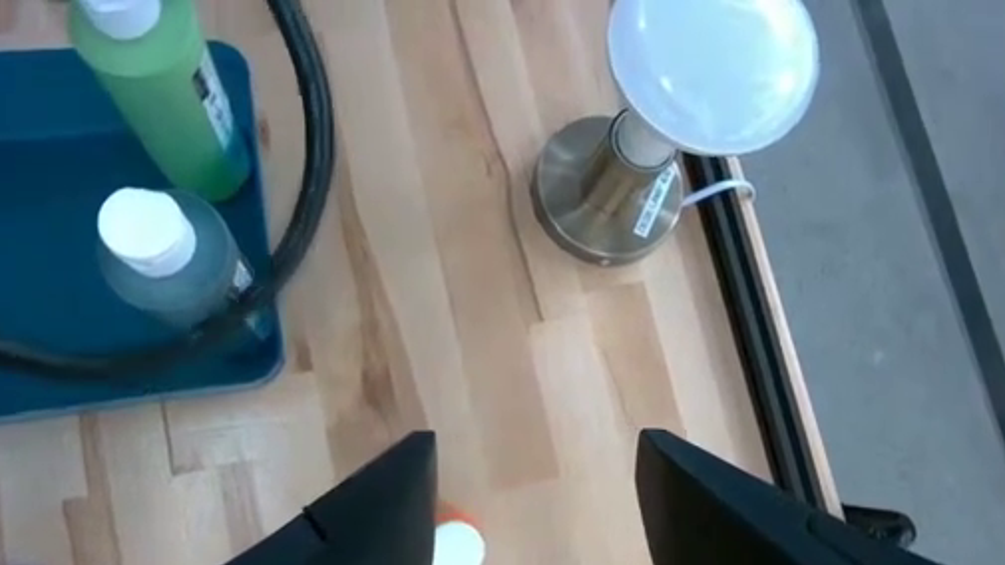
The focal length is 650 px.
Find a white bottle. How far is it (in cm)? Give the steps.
Position in the image: (178, 271)
Edge pixels: (130, 189), (204, 319)
Apparent span = √((204 - 130)² + (319 - 189)²) = 150 px
Physical span ≈ 5.8 cm
Depth = focal length × physical span / apparent span = 650 × 5.8 / 150 = 25.1 cm
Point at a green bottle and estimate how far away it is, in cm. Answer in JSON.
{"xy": [138, 38], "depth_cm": 25.2}
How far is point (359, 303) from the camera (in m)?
0.398
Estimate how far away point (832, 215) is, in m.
1.498
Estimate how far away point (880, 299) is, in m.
1.479
